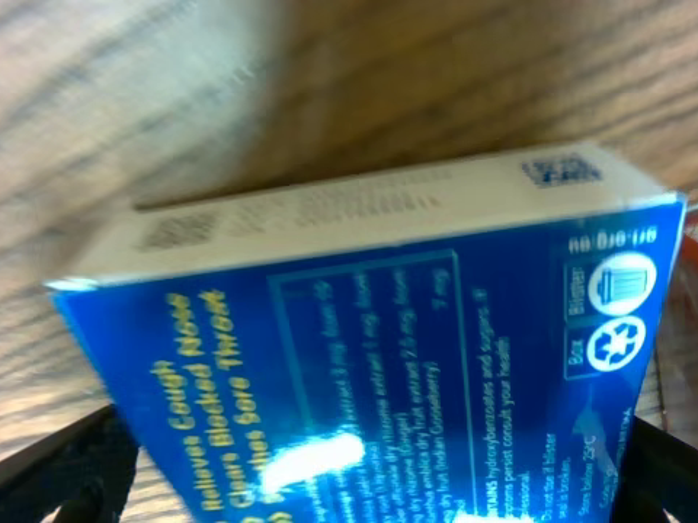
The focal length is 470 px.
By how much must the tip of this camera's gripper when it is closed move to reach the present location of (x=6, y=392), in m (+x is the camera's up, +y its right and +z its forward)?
(0.005, -0.079, 0.012)

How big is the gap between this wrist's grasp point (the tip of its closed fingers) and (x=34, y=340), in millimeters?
70

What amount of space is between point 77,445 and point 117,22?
0.07 meters

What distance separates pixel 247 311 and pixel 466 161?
0.142 feet

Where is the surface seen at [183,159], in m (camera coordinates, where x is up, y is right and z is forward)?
(0.017, -0.028, 0.081)

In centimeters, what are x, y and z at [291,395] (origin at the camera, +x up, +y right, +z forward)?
(-1.9, -0.8, 6.6)

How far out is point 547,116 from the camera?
78 millimetres

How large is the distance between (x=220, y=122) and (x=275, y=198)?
0.02 meters

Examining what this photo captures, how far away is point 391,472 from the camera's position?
0.237 feet

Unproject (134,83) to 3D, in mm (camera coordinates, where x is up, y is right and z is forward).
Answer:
(28, -34, 75)

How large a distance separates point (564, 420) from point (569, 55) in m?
0.06

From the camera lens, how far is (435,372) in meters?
0.07

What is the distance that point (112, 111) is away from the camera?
7.7 centimetres

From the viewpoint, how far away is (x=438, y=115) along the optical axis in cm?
7.8

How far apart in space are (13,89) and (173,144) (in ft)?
0.08

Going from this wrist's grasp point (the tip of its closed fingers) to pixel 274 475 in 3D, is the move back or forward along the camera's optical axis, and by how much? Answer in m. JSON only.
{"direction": "back", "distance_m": 0.022}

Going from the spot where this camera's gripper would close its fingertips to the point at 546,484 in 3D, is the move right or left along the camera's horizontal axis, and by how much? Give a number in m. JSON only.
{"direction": "right", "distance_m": 0.030}

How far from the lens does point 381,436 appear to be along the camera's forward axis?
0.07m

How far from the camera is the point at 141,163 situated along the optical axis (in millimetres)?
81

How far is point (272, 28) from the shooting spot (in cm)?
7.1

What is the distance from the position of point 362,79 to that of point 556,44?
0.03 meters

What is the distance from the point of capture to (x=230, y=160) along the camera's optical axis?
0.266ft
